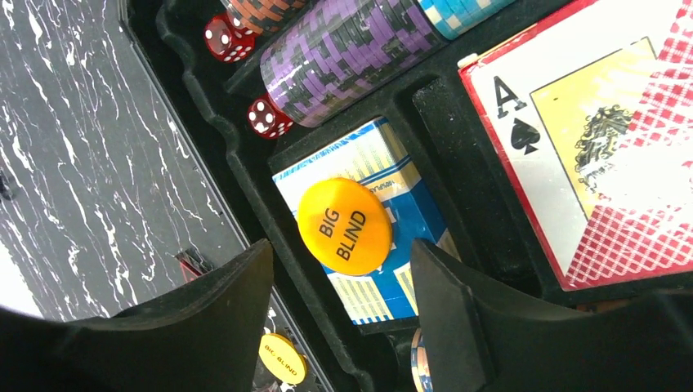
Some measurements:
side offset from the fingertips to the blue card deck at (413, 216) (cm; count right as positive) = 3.0
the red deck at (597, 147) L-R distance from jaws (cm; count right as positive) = 8.0
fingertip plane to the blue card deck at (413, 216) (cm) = 0.8
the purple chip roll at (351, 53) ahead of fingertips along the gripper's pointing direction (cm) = 3.7
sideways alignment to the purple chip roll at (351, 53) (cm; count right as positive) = 0.4
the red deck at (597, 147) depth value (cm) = 10.9
